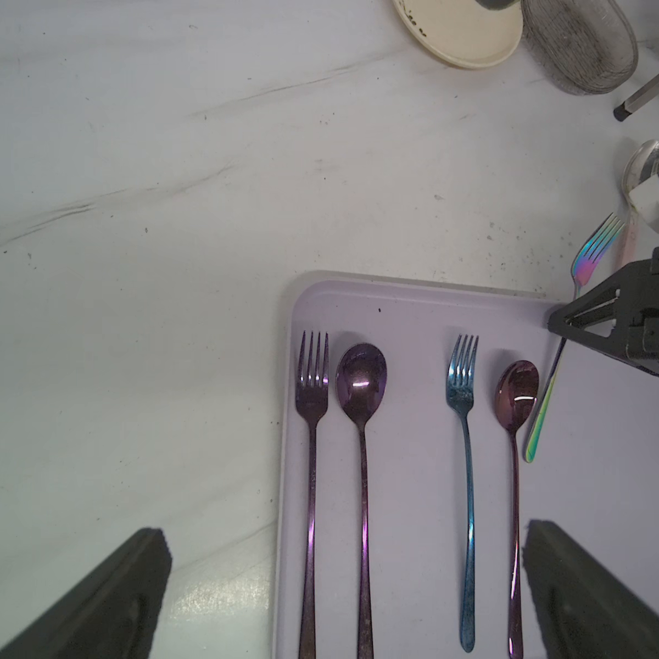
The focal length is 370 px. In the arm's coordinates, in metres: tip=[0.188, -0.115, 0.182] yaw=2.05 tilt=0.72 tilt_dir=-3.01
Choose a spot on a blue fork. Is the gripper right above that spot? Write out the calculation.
Blue fork: pixel (462, 370)
Where the gripper would land: (250, 456)
Gap right in the picture ≈ 0.166 m
Gap up in the picture ≈ 0.057 m
Picture right, in the arm's axes = (cos(yaw), sin(yaw)) = (cos(2.05), sin(2.05)) = (-0.461, 0.887)
Picture up, in the arm's axes = (-sin(yaw), cos(yaw)) = (-0.887, -0.461)
Move = gap right × picture right + gap up × picture up = 0.166 × (-0.461, 0.887) + 0.057 × (-0.887, -0.461) = (-0.127, 0.121) m
New position = tip + move = (0.188, -0.115) + (-0.127, 0.121) = (0.061, 0.006) m
Distance to move = √((-0.127)² + 0.121²) = 0.175 m
Lined up (within 0.02 m)? 0.175 ≥ 0.02, so no
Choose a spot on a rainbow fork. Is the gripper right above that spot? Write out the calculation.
Rainbow fork: pixel (543, 402)
Where the gripper would land: (250, 456)
Gap right in the picture ≈ 0.246 m
Gap up in the picture ≈ 0.033 m
Picture right, in the arm's axes = (cos(yaw), sin(yaw)) = (cos(2.05), sin(2.05)) = (-0.461, 0.887)
Picture up, in the arm's axes = (-sin(yaw), cos(yaw)) = (-0.887, -0.461)
Move = gap right × picture right + gap up × picture up = 0.246 × (-0.461, 0.887) + 0.033 × (-0.887, -0.461) = (-0.143, 0.203) m
New position = tip + move = (0.188, -0.115) + (-0.143, 0.203) = (0.045, 0.088) m
Distance to move = √((-0.143)² + 0.203²) = 0.248 m
Lined up (within 0.02 m)? 0.248 ≥ 0.02, so no
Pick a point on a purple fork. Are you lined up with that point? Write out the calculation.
Purple fork: pixel (311, 387)
Where the gripper would land: (250, 456)
Gap right in the picture ≈ 0.040 m
Gap up in the picture ≈ 0.044 m
Picture right, in the arm's axes = (cos(yaw), sin(yaw)) = (cos(2.05), sin(2.05)) = (-0.461, 0.887)
Picture up, in the arm's axes = (-sin(yaw), cos(yaw)) = (-0.887, -0.461)
Move = gap right × picture right + gap up × picture up = 0.040 × (-0.461, 0.887) + 0.044 × (-0.887, -0.461) = (-0.057, 0.015) m
New position = tip + move = (0.188, -0.115) + (-0.057, 0.015) = (0.131, -0.100) m
Distance to move = √((-0.057)² + 0.015²) = 0.059 m
Lined up (within 0.02 m)? 0.059 ≥ 0.02, so no
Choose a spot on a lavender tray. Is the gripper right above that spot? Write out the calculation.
Lavender tray: pixel (614, 513)
Where the gripper would land: (250, 456)
Gap right in the picture ≈ 0.311 m
Gap up in the picture ≈ -0.056 m
Picture right, in the arm's axes = (cos(yaw), sin(yaw)) = (cos(2.05), sin(2.05)) = (-0.461, 0.887)
Picture up, in the arm's axes = (-sin(yaw), cos(yaw)) = (-0.887, -0.461)
Move = gap right × picture right + gap up × picture up = 0.311 × (-0.461, 0.887) + (-0.056) × (-0.887, -0.461) = (-0.094, 0.302) m
New position = tip + move = (0.188, -0.115) + (-0.094, 0.302) = (0.094, 0.187) m
Distance to move = √((-0.094)² + 0.302²) = 0.316 m
Lined up (within 0.02 m)? 0.316 ≥ 0.02, so no
